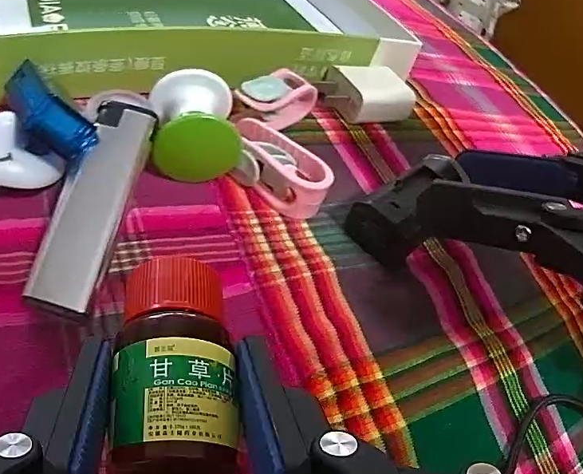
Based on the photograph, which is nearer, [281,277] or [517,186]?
[281,277]

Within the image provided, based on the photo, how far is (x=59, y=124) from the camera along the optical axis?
138 mm

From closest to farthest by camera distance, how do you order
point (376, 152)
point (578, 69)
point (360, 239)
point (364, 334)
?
point (364, 334) → point (360, 239) → point (376, 152) → point (578, 69)

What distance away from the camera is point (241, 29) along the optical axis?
0.687 feet

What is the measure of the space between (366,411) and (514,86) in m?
0.352

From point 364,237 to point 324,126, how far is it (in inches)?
3.00

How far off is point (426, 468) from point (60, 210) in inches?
5.52

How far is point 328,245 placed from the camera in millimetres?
188

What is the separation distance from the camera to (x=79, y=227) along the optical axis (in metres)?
0.136

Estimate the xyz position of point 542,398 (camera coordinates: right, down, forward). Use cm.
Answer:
(10.5, 6.3, 17.4)

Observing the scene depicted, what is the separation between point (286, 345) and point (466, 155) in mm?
127

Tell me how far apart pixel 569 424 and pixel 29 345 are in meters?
0.204

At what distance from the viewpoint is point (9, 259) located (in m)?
0.137

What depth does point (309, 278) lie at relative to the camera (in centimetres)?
17.4

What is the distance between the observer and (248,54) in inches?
8.76

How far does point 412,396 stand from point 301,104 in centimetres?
14.5

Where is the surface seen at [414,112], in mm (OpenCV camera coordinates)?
(76, -72, 283)

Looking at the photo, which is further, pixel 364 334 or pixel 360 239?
pixel 360 239

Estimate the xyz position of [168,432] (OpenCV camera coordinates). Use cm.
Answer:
(-2.3, 3.9, 9.0)

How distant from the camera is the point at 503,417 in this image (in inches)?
6.38

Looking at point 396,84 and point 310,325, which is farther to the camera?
point 396,84

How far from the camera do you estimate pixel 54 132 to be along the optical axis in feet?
0.450

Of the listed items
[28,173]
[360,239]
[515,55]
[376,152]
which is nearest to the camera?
[28,173]
